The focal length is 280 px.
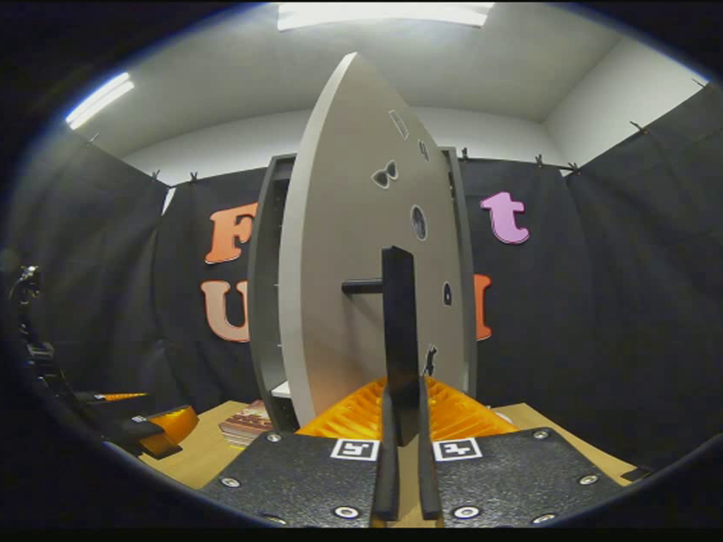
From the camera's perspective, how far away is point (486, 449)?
0.052 meters

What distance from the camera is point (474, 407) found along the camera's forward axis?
0.286 feet

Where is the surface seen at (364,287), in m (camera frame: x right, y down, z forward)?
(0.001, 0.010, 0.140)

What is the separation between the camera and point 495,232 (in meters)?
0.909

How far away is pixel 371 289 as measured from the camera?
0.460ft

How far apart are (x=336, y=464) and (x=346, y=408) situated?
4.3 cm

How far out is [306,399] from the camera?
0.340 feet

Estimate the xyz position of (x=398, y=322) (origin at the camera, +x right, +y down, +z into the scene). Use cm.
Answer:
(1.6, 2.6, 11.9)

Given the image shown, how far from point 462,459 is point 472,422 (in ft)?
0.095

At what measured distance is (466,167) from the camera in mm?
957

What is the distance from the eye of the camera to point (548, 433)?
50 mm

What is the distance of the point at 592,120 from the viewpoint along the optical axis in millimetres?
1174

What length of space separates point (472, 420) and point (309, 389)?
0.066 metres

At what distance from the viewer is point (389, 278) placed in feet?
0.394

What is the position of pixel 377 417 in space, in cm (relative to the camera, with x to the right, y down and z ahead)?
(0.4, 6.3, 8.9)

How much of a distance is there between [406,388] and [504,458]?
0.073m
